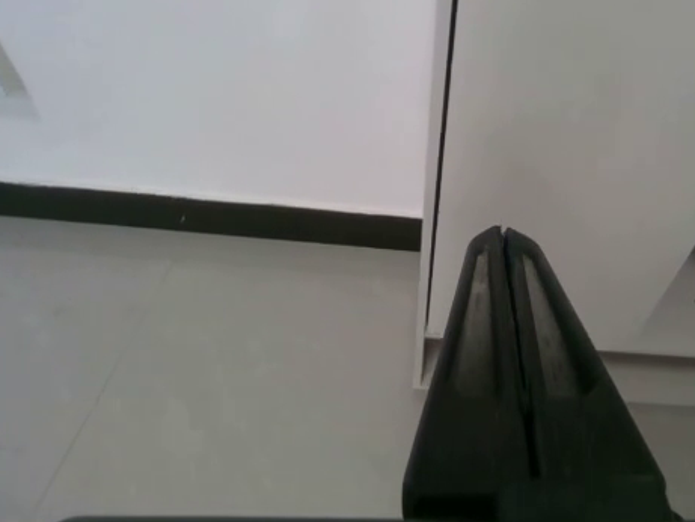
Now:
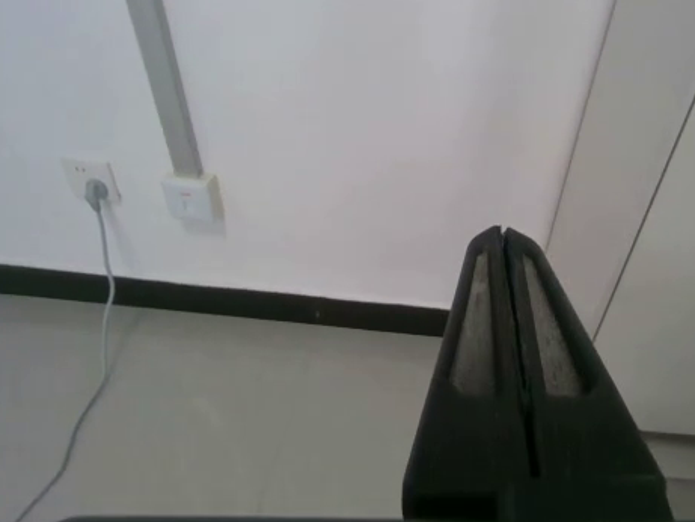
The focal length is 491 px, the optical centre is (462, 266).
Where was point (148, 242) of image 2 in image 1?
out of view
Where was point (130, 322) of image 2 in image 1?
out of view
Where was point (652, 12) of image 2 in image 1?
out of view
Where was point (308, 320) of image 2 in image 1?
[167, 226]
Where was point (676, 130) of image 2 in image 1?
out of view
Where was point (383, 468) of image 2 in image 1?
[227, 392]
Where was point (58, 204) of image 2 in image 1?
out of view
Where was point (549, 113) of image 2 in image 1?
out of view
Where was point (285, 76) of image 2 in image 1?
out of view
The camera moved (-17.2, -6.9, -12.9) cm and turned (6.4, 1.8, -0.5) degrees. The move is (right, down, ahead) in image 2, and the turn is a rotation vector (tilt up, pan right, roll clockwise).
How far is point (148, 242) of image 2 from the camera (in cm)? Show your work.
Same point in image 1: out of view, so can't triangulate
Depth: about 68.6 cm
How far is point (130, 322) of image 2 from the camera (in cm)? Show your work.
Same point in image 1: out of view, so can't triangulate
Depth: about 73.4 cm
